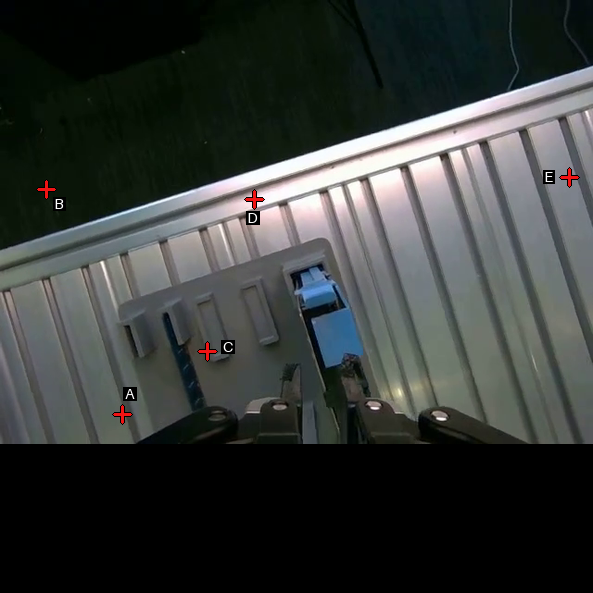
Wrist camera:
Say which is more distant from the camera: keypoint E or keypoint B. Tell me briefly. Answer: The farther one is keypoint B.
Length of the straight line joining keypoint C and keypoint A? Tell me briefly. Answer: Somewhere around 10.9 centimeters.
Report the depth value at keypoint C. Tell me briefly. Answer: 32.6 centimeters from the camera.
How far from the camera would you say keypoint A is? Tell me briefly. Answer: Its depth is about 34.2 centimeters.
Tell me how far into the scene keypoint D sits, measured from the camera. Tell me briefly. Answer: Estimated at 34.6 centimeters.
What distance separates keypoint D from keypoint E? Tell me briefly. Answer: It's about 29.8 centimeters.
